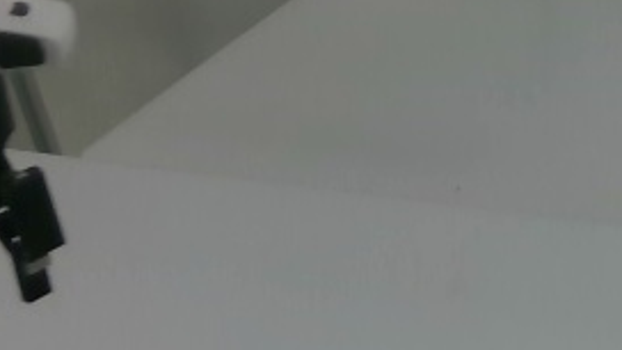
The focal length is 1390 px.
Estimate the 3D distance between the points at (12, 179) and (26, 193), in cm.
1.3
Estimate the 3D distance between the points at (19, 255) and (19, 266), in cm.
1.4
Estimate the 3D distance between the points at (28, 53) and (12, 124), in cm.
7.3
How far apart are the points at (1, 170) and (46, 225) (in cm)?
4.7
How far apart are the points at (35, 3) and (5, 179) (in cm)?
11.8
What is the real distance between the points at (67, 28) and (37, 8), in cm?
2.4
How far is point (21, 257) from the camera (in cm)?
95.5
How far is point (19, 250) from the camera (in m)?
0.951
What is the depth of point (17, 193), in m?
0.919
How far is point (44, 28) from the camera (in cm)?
89.3
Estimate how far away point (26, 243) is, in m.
0.937
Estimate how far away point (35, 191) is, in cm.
93.0
